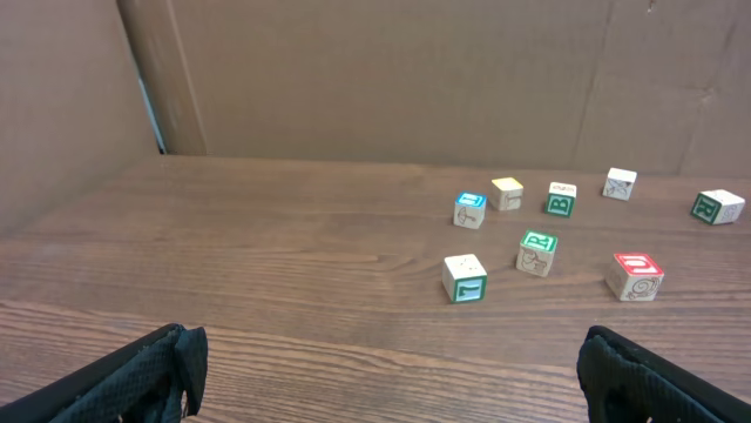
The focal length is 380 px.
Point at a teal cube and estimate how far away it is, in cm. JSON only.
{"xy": [539, 254], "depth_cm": 36.2}
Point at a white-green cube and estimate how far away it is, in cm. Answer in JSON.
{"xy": [465, 279], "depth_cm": 33.3}
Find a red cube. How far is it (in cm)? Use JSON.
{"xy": [635, 276], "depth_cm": 32.6}
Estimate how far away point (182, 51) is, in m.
0.672
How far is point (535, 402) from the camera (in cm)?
26.0
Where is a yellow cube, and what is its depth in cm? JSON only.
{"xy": [506, 193], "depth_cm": 47.3}
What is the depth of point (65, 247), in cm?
44.7
